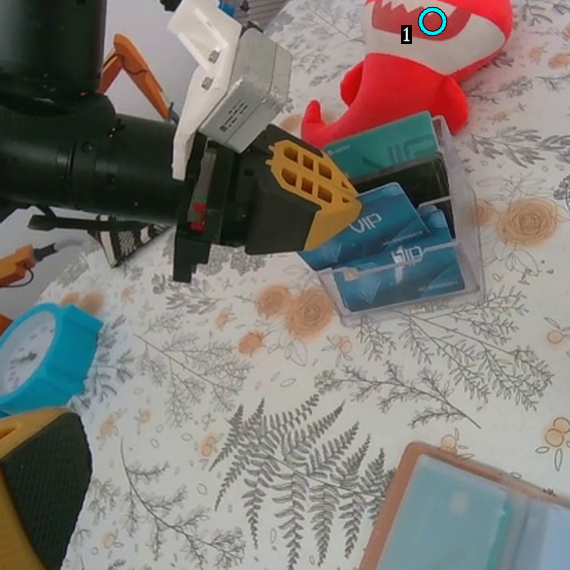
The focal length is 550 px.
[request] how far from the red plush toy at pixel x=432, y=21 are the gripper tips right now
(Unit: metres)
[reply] Around 0.402 m, I'd say.
